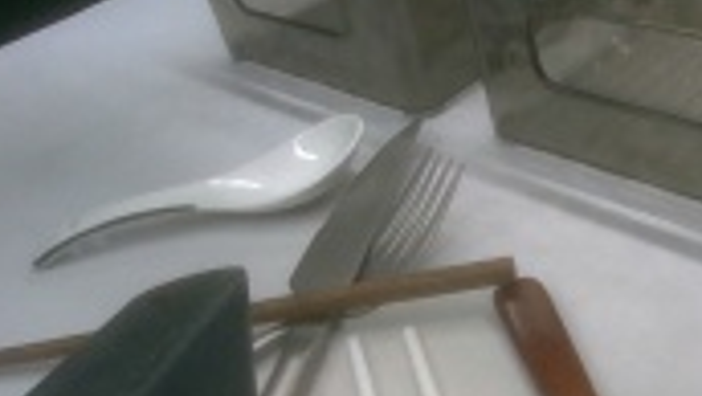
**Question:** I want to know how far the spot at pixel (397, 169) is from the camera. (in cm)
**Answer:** 33.3

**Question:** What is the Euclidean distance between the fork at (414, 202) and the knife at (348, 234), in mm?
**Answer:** 30

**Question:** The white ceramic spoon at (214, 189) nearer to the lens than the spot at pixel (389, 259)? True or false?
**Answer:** False.

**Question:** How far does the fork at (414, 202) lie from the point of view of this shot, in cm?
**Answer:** 32.2

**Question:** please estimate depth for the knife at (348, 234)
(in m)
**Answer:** 0.306

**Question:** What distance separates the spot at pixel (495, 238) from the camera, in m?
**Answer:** 0.293

